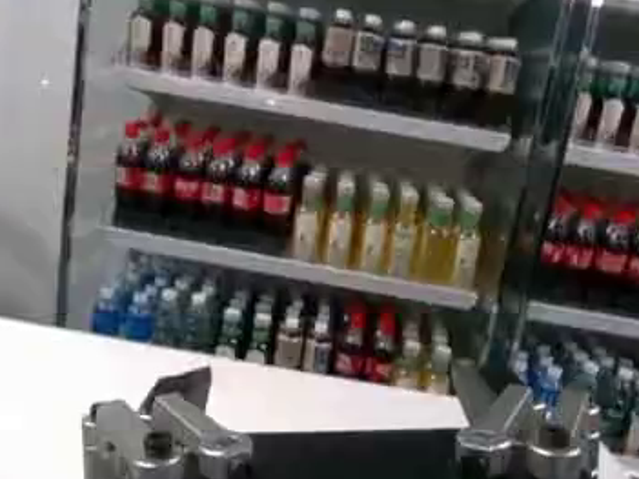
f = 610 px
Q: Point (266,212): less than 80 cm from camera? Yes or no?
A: no
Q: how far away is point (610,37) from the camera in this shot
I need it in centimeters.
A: 146.0 cm, roughly.
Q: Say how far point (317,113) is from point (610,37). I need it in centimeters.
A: Looks like 75.6 cm.
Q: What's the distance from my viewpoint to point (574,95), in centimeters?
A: The camera is 118.5 cm from point (574,95).
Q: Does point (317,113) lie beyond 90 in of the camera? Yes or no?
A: no
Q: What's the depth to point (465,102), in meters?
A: Roughly 1.346 m.
